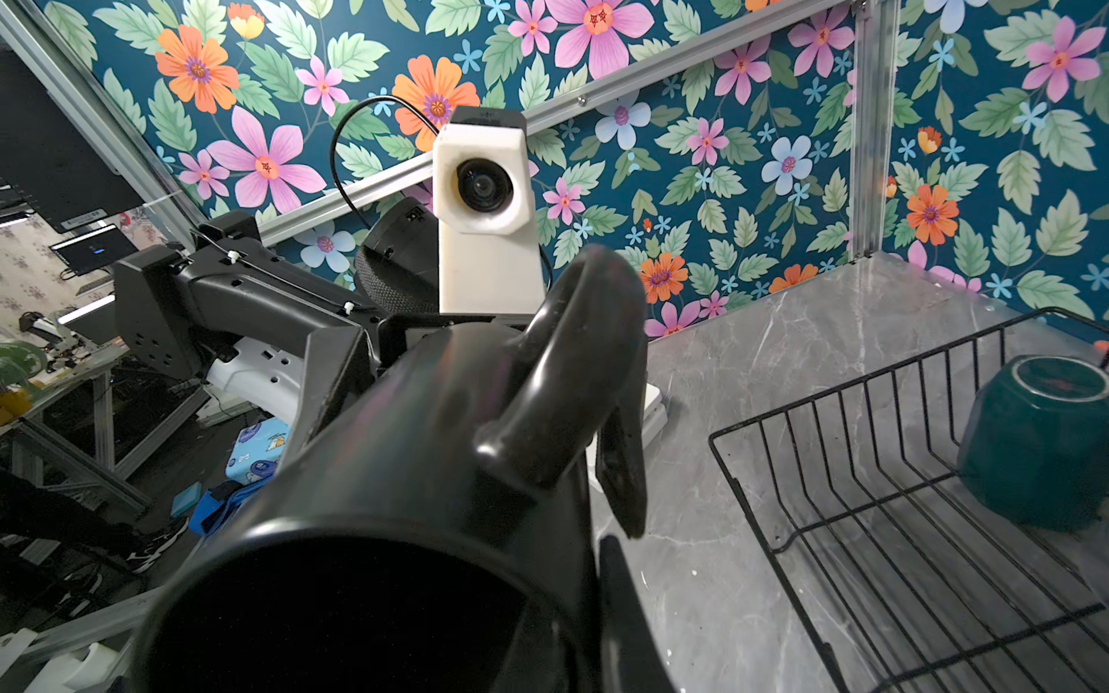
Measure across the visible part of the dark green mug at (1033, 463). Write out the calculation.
Actual size ~ 12.9 cm
Edge pixels: (1033, 356), (1033, 525)
Size in pixels = 525 - 356 = 169 px
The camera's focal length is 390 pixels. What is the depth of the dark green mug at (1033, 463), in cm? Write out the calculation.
Distance from the camera = focal length * actual size / size in pixels = 390 * 12.9 / 169 = 29.8 cm
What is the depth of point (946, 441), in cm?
40.6
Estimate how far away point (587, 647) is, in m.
0.064
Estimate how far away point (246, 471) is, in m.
0.745
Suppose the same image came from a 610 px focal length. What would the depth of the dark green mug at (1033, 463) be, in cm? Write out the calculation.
Distance from the camera = focal length * actual size / size in pixels = 610 * 12.9 / 169 = 46.6 cm
